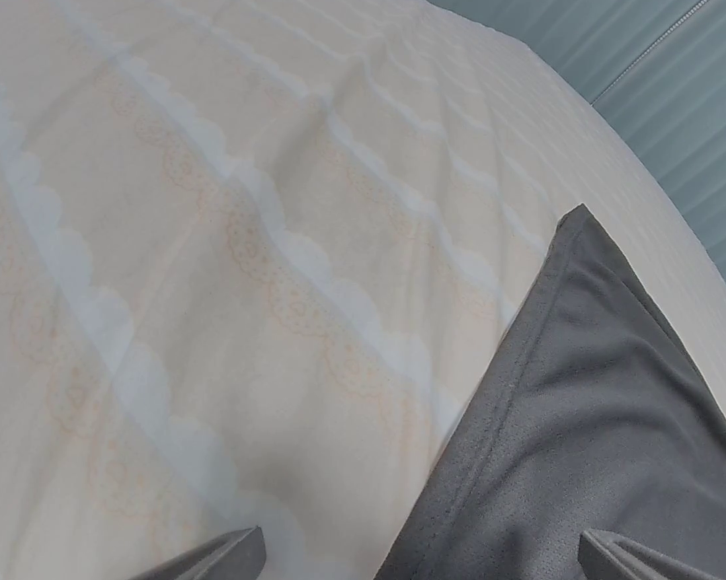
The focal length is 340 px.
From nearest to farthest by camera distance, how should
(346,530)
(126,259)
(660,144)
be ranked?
(346,530)
(126,259)
(660,144)

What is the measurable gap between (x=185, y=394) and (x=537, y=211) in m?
0.26

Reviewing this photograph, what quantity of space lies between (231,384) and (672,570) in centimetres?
12.7

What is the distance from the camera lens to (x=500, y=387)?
0.439 ft

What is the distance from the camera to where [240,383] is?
0.10 m

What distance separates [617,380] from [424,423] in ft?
0.48

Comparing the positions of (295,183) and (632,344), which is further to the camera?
(632,344)

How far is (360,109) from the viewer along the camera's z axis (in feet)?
0.73

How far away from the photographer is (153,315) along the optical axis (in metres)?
0.10

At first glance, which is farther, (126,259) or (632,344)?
(632,344)

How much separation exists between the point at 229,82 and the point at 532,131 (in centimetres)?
33.5

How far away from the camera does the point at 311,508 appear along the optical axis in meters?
0.09

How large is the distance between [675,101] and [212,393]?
163.5 centimetres

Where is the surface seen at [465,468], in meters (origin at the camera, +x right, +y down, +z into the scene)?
(0.036, 0.063, 0.106)

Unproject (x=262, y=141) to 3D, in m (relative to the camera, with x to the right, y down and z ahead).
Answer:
(-0.049, -0.073, 0.167)

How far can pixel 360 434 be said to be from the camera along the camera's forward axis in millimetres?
107

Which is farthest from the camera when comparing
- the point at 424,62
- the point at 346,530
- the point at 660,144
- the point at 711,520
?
the point at 660,144

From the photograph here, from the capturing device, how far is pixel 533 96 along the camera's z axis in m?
0.51

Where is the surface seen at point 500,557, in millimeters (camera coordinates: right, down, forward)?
(46, 92, 89)

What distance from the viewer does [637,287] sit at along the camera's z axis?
0.25m

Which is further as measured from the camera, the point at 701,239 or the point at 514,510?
the point at 701,239

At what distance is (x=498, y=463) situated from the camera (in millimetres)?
112

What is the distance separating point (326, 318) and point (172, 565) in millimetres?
91
